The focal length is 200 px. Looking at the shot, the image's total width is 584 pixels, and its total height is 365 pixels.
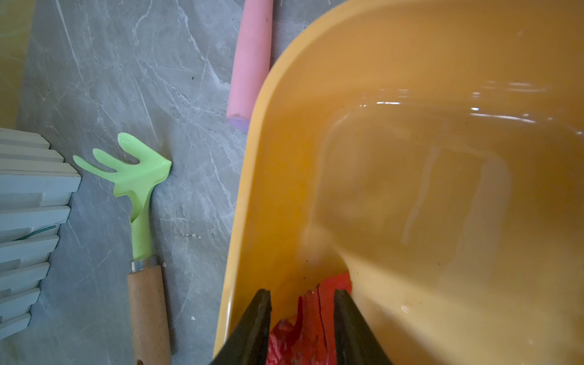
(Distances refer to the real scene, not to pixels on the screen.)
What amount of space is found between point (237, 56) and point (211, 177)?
0.084m

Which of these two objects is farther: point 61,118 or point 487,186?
point 61,118

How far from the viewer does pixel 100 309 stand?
0.206 meters

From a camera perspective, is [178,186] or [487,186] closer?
[487,186]

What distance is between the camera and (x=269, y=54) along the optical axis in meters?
0.143

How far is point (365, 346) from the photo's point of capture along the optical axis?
6.3 cm

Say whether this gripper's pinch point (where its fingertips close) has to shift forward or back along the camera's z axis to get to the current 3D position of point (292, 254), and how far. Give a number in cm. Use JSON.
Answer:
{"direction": "forward", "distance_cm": 3.6}

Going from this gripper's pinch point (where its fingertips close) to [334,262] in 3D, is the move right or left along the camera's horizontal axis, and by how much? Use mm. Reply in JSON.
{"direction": "right", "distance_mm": 23}

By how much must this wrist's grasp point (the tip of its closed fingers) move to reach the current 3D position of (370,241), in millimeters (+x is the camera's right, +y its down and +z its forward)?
(44, -18, 30)

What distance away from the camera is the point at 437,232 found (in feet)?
0.374

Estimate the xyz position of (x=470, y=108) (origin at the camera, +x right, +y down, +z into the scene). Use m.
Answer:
(0.089, -0.036, 0.105)

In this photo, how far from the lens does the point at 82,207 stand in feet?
0.707

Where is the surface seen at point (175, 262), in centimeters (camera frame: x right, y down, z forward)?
(-10.4, 6.3, 17.5)

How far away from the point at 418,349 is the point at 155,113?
25.4 centimetres

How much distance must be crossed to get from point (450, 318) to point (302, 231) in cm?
9.2

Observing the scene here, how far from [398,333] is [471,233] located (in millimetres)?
67

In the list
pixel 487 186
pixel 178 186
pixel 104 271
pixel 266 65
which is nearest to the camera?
pixel 487 186

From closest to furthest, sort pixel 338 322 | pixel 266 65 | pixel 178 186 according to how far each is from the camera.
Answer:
pixel 338 322 → pixel 266 65 → pixel 178 186

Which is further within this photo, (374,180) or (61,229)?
(61,229)

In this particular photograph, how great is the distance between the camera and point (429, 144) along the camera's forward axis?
0.374 feet

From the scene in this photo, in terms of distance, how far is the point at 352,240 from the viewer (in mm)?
128

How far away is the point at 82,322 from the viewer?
215mm

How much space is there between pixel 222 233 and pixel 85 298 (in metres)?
0.187

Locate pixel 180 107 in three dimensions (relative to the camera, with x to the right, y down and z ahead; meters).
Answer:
(-0.100, -0.060, 0.175)

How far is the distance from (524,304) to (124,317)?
301mm

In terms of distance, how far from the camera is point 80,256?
216mm

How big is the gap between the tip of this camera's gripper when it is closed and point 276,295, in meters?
0.030
